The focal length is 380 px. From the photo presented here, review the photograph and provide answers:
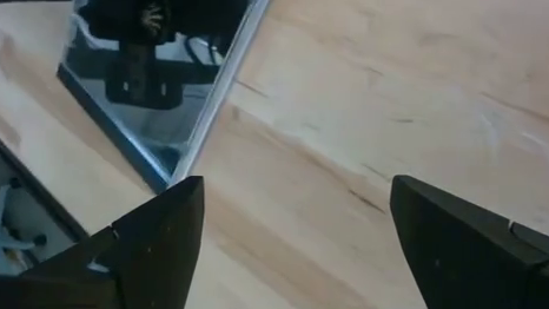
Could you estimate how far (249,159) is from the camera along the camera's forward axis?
6.98 inches

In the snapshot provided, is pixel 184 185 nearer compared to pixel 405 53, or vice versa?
pixel 184 185

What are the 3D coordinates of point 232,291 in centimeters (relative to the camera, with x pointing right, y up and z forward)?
(-2.1, -6.9, 19.8)

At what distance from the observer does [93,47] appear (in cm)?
23.1

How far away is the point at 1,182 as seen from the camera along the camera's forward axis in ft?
7.78

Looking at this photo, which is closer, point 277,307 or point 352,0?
point 352,0

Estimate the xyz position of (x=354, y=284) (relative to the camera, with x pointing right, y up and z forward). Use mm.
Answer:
(32, -52, 157)

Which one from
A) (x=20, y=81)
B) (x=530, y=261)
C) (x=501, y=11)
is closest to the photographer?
(x=530, y=261)

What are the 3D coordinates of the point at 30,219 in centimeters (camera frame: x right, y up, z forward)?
(-142.2, -37.9, 222.9)

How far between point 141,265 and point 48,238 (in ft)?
8.01

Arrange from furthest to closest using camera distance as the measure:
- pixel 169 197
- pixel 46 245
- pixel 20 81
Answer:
pixel 46 245
pixel 20 81
pixel 169 197

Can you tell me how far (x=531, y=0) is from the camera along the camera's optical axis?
0.352 feet

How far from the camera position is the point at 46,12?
0.848 feet

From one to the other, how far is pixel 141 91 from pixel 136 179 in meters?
0.05

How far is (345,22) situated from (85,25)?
17.5cm

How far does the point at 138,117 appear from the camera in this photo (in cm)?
21.7

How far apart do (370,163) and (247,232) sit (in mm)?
72

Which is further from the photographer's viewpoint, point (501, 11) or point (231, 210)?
point (231, 210)

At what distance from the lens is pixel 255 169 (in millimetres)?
176

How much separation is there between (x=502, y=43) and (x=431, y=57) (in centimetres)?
2.0

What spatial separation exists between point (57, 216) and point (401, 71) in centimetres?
27.8

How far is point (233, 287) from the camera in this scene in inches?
7.75

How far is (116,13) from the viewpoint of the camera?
0.21m
